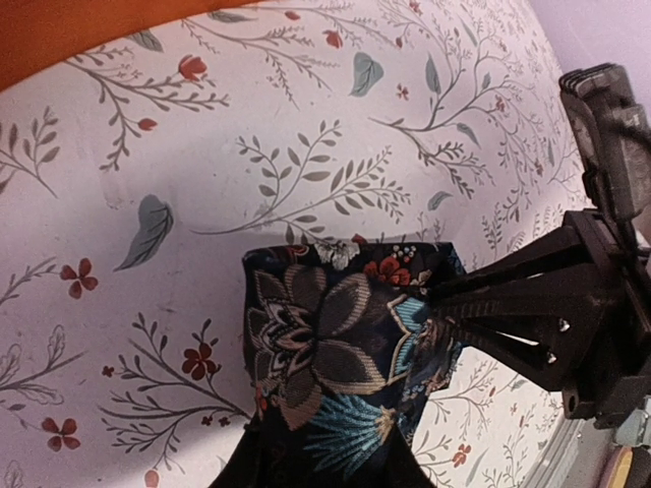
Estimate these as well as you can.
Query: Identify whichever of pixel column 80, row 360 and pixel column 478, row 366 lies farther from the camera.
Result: Pixel column 478, row 366.
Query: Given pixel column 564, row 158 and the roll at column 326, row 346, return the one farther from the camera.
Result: Pixel column 564, row 158.
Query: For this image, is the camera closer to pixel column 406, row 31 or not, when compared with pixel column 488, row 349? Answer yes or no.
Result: No.
